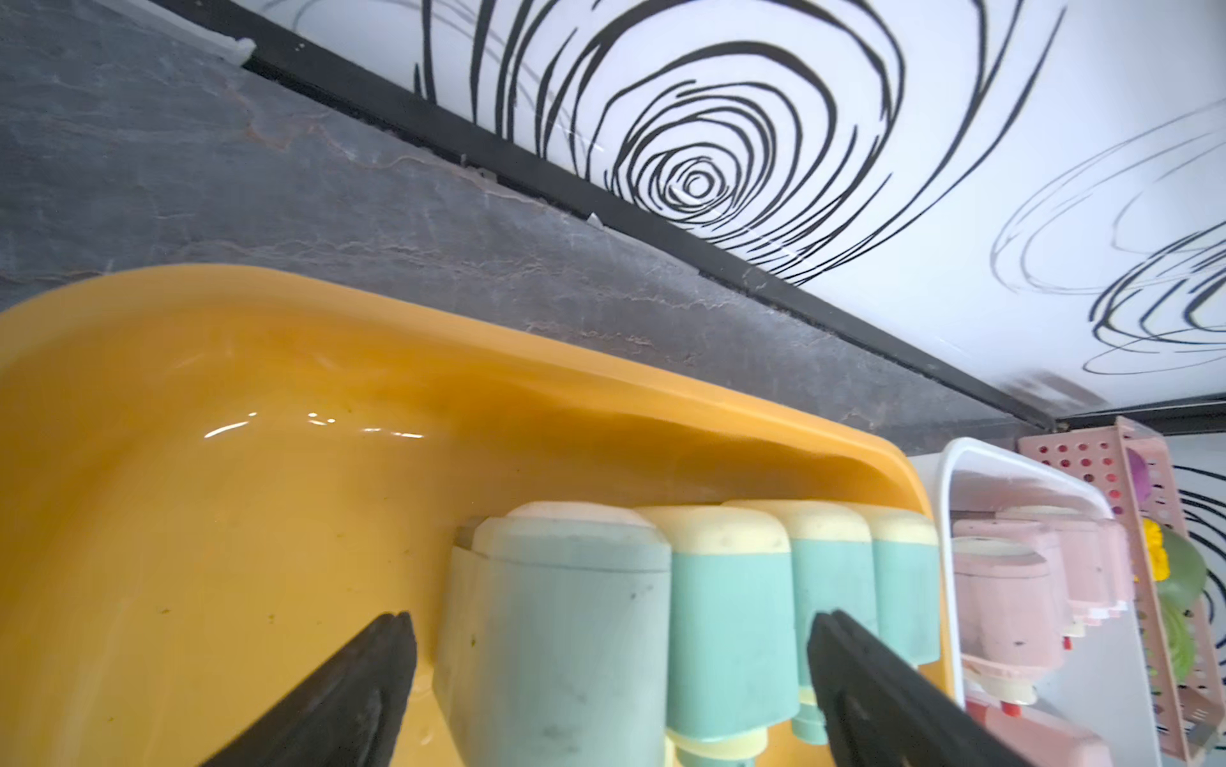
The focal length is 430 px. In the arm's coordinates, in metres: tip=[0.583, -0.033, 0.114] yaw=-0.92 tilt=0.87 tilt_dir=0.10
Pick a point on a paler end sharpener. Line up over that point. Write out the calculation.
Paler end sharpener: pixel (564, 631)
Where the gripper would land: (586, 619)
Error right in the image: about -0.005 m
Error up in the image: about -0.003 m
Image right, in the arm's axes = (cos(yaw), sin(yaw)) = (cos(-0.92), sin(-0.92)) = (0.606, -0.796)
Image up, in the arm's axes = (-sin(yaw), cos(yaw)) = (0.796, 0.606)
Move = error right * image right + error up * image up = -0.005 * (0.606, -0.796) + (-0.003) * (0.796, 0.606) = (-0.005, 0.002) m
New position = tip + move = (0.583, -0.033) + (-0.005, 0.002) = (0.578, -0.031) m
Distance to move = sqrt((-0.005)^2 + 0.002^2) = 0.005 m
Lined up to begin with (within 0.02 m)? 0.005 < 0.02, so yes
